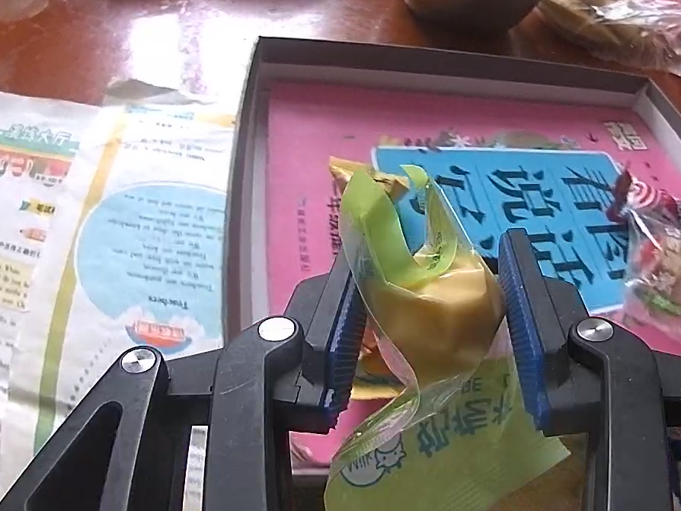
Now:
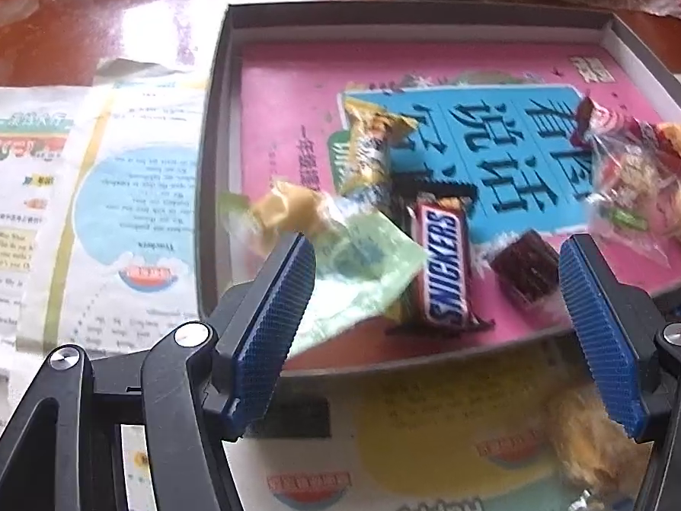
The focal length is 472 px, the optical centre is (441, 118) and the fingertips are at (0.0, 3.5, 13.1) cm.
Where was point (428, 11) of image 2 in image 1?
[467, 63]
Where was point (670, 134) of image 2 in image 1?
out of view
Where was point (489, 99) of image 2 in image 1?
[526, 164]
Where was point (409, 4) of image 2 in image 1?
[448, 54]
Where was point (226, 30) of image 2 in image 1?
[255, 63]
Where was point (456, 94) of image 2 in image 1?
[493, 156]
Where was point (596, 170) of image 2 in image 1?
[632, 249]
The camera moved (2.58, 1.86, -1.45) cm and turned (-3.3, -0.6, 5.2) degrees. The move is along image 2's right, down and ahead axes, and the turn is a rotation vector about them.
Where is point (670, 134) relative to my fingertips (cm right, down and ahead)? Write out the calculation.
Match in image 1: out of view, so can't triangulate
Depth by eye ≈ 25.3 cm
Right of the camera ≈ 13.4 cm
Down from the camera ≈ 0.9 cm
Offset = (right, down, depth) - fingertips = (13.4, 0.9, 25.3) - (0.0, 3.5, 13.1) = (13.4, -2.6, 12.2) cm
Would closing now pinch that exact spot? no
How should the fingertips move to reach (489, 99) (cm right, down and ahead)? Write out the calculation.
Match in image 1: (526, 164)
Lens distortion: small
With the camera's turn undone = (526, 164) rotated by (3.3, 0.6, -5.2) degrees = (533, 129)
Disparity in x = 533 - 489 = 44 px
Pixels from centre = 533 - 441 = 92 px
Depth = (focal length · move right - pixels from centre · move ahead) / disparity = (472 · 2.58 - 92 · (-1.45)) / 44 = (1217.76 - (-133.4)) / 44 = 1351.16 / 44 = 30.7 cm
Right of the camera = (x - centre x) · depth / focal length = (489 - 441) · 30.7 / 472 = 3.1 cm
Down from the camera = (y - centre y) · depth / focal length = (99 - 118) · 30.7 / 472 = -1.2 cm
Offset = (right, down, depth) - fingertips = (3.1, -1.2, 30.7) - (0.0, 3.5, 13.1) = (3.1, -4.7, 17.6) cm
Would closing now pinch that exact spot? no
